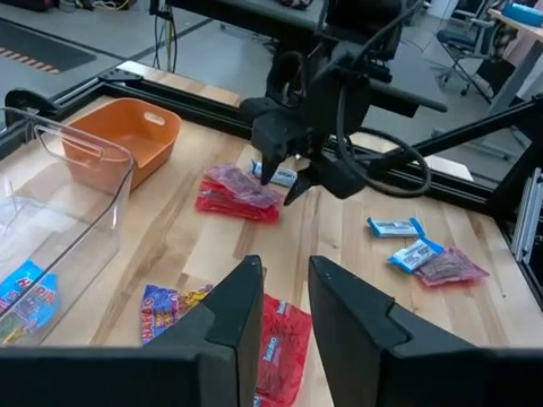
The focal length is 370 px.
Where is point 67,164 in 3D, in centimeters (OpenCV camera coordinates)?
(-25.2, -4.8, 43.8)

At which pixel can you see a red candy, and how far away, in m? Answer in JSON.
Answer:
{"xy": [284, 345], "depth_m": 0.344}

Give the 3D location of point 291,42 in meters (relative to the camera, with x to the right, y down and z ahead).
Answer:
(0.046, -0.389, 0.889)

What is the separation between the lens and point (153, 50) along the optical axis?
3.318m

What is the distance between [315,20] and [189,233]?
643 mm

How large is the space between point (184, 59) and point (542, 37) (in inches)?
106.78

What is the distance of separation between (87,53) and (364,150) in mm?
2994

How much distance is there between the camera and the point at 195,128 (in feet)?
2.062

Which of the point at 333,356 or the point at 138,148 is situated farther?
the point at 138,148

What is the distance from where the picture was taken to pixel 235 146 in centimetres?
61.9

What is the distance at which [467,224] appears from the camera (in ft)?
2.026

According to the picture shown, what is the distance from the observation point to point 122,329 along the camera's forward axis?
31.8 centimetres

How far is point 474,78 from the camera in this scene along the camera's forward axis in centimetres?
438.2

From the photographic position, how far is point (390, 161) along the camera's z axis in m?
0.633

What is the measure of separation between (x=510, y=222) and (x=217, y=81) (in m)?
2.757

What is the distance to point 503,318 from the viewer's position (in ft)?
1.516

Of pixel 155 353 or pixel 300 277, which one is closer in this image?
pixel 155 353

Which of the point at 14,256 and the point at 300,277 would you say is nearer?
the point at 14,256
